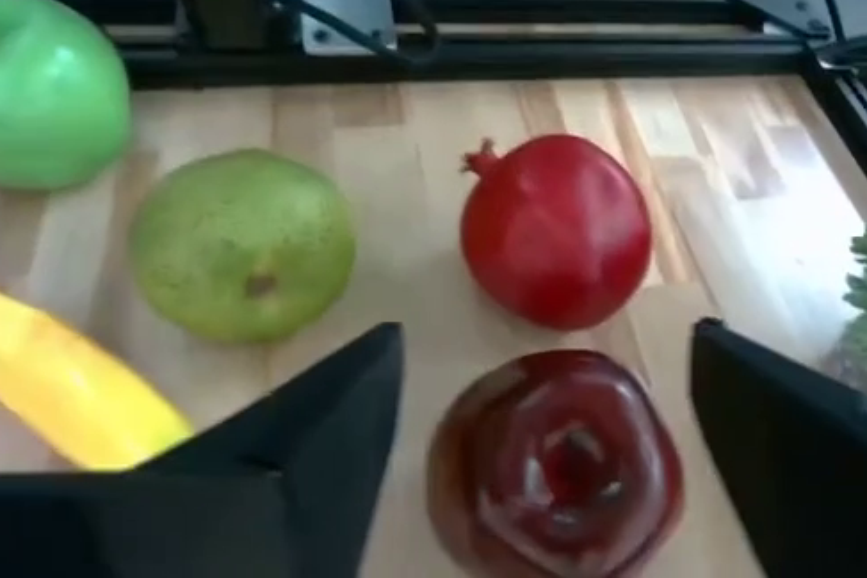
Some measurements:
### Tell me, which is farther from the gripper's fingertips: the yellow banana at pixel column 11, row 349 or the dark red apple at pixel column 552, row 454?
yellow banana

### If the gripper stays where it is, which is closer to its fingertips, the pear at pixel column 241, row 233 or the green apple at pixel column 34, row 96?
pear

